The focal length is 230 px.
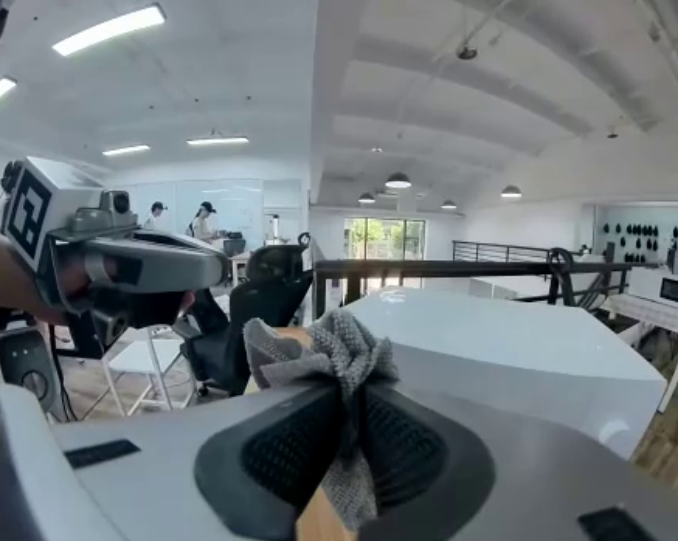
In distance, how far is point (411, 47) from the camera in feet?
7.940

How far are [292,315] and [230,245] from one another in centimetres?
454.1

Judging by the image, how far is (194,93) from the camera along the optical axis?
136.06 inches

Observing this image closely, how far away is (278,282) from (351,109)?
4.602m

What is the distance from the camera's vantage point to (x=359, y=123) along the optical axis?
4606mm

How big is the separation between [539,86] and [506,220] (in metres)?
4.530

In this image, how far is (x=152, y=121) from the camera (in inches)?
162.38

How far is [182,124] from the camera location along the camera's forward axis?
14.808 ft

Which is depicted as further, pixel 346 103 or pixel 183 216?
pixel 183 216

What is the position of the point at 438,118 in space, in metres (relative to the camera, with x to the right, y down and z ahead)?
(2.063, -3.220, 4.190)

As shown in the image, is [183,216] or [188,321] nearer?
[188,321]

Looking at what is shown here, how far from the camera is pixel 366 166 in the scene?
647.8cm

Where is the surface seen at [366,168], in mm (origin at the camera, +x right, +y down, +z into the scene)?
(803, -3034, 6586)

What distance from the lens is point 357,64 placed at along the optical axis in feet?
9.462

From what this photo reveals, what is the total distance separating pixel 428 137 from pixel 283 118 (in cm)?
342.0

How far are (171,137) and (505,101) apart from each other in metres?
7.473

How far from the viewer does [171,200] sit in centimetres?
518.1

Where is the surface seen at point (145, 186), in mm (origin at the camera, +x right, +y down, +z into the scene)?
(-5072, -2130, 5022)

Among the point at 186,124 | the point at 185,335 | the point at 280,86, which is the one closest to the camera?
the point at 185,335

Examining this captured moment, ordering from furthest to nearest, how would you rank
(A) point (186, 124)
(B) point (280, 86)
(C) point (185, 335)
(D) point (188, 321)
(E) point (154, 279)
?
(A) point (186, 124) > (B) point (280, 86) > (D) point (188, 321) > (C) point (185, 335) > (E) point (154, 279)

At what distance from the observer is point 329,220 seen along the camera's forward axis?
774.8 cm

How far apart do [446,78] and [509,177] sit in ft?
14.562

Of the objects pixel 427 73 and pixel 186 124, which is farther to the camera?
pixel 186 124
